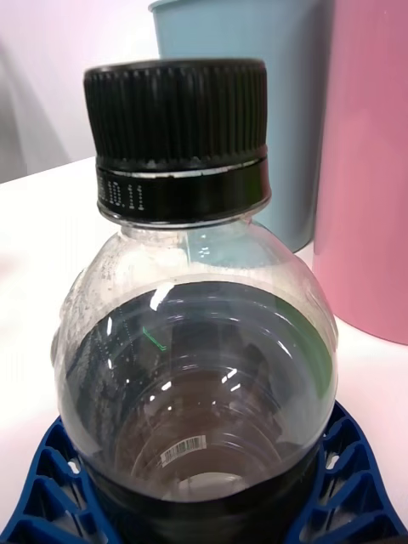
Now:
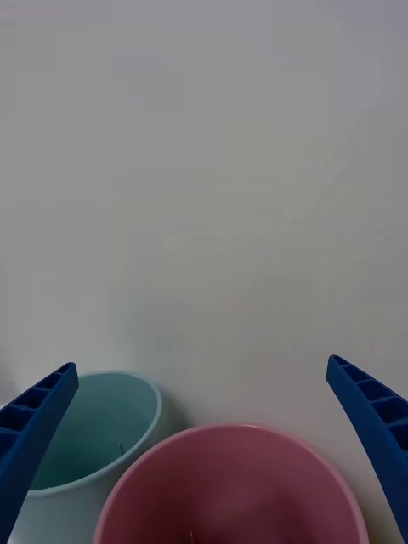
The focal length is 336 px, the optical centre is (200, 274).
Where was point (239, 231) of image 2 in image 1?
out of view
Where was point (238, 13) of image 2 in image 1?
out of view
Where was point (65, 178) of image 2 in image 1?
out of view
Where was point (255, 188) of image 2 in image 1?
out of view
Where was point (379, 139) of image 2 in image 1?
out of view
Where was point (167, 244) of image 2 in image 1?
out of view
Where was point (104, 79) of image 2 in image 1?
out of view
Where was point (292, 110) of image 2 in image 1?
out of view
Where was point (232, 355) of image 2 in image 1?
out of view
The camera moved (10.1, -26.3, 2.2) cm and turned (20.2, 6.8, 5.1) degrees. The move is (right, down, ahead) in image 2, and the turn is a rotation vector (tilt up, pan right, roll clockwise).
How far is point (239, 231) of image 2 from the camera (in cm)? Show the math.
Match in image 1: out of view, so can't triangulate
Estimated depth ≈ 25.7 cm
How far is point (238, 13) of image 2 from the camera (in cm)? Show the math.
Match in image 1: out of view, so can't triangulate
Estimated depth ≈ 21.1 cm
